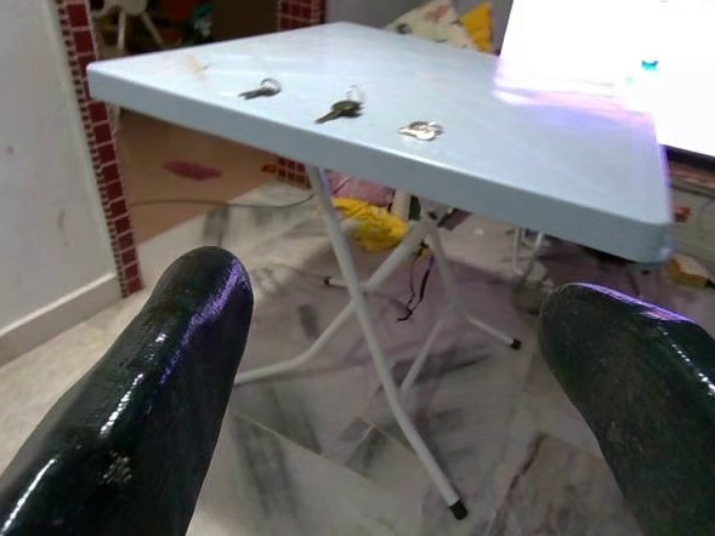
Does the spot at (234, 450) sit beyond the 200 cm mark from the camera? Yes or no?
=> no
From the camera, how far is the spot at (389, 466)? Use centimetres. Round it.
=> about 103 cm
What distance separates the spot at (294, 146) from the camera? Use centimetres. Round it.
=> about 59 cm
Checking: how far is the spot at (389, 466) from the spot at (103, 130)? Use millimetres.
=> about 997 mm
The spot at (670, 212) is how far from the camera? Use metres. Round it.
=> about 0.47 m
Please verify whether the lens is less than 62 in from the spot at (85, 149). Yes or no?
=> yes
